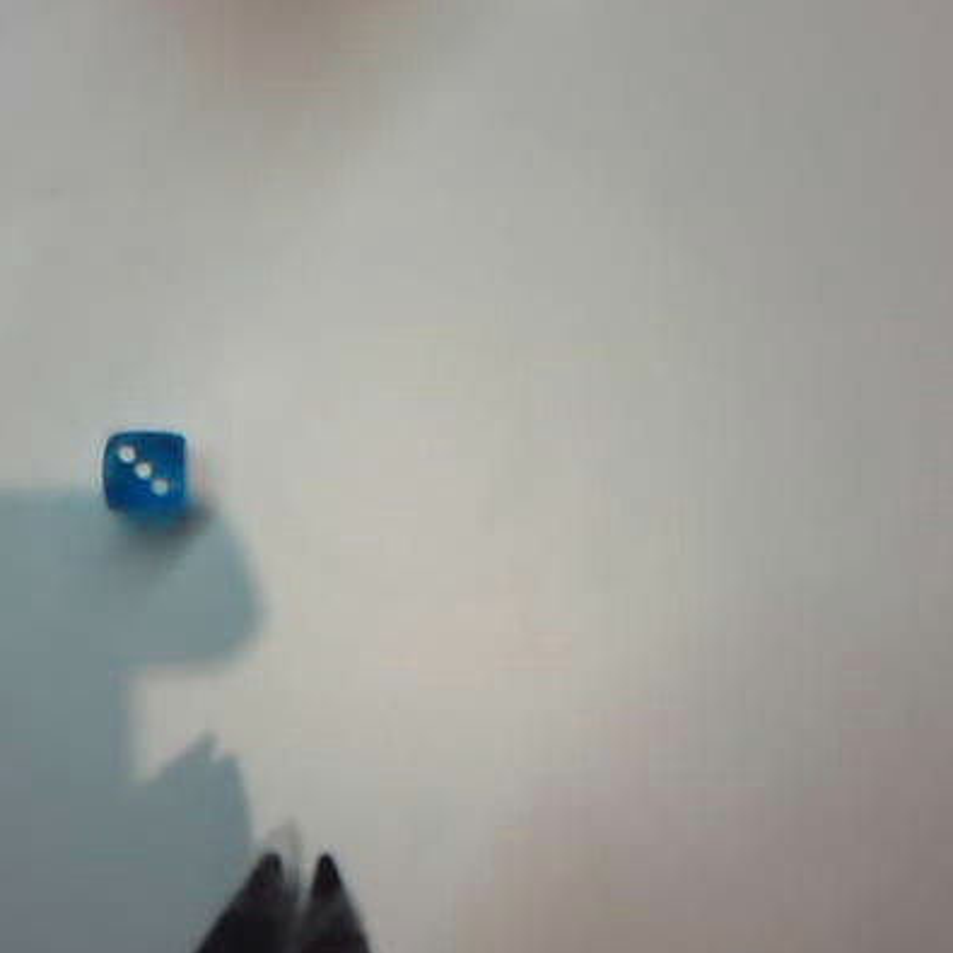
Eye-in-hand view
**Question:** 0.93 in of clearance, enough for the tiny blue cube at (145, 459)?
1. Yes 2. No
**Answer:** 1.

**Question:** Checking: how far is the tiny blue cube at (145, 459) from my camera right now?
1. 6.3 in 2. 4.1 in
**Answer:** 1.

